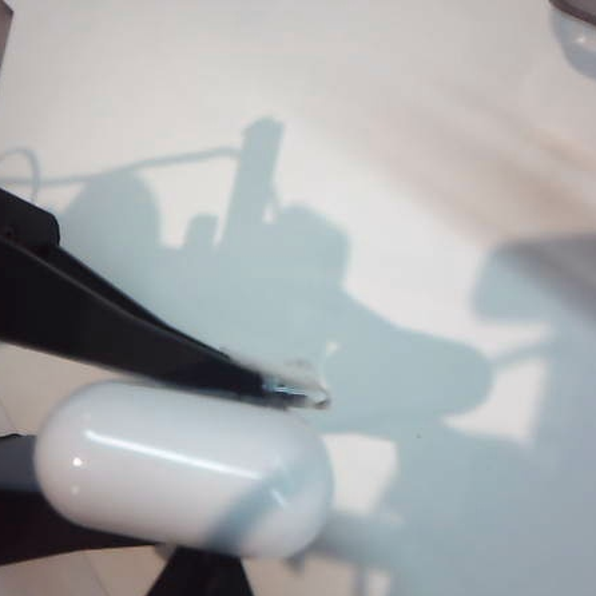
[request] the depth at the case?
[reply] 8.3 cm
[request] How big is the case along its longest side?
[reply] 4.3 cm
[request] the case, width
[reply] 2.1 cm
